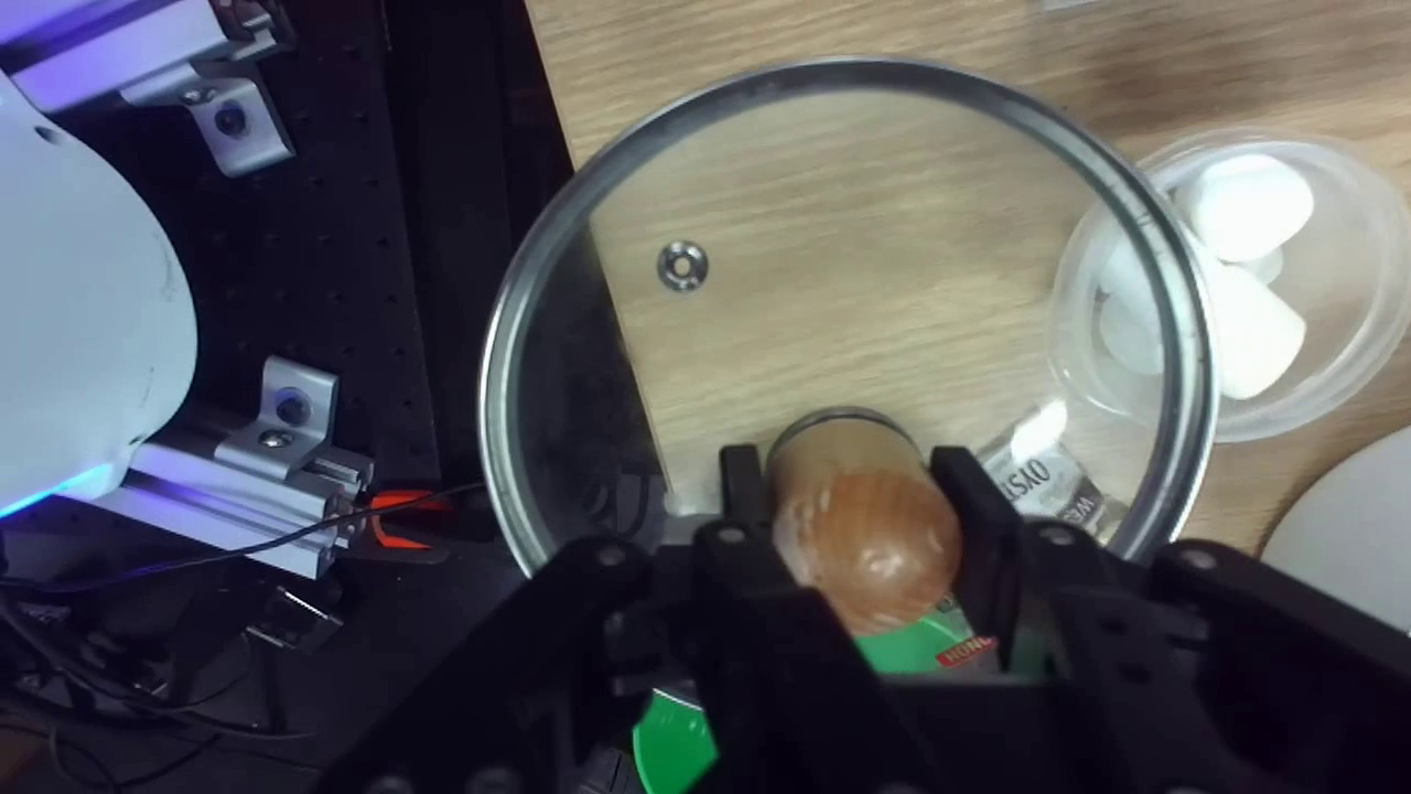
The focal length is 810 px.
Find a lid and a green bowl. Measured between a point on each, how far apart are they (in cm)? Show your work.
Lid: at (786, 263), depth ~ 32.7 cm
Green bowl: at (674, 746), depth ~ 36.2 cm
Gap in the image plane ~ 21.5 cm
Depth gap = 36.2 - 32.7 = 3.5 cm
Distance = sqrt(gap in the image plane**2 + depth gap**2) = sqrt(21.5**2 + 3.5**2) = 21.8 cm
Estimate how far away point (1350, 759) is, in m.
0.097
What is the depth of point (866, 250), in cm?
32.1
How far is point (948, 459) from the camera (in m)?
0.160
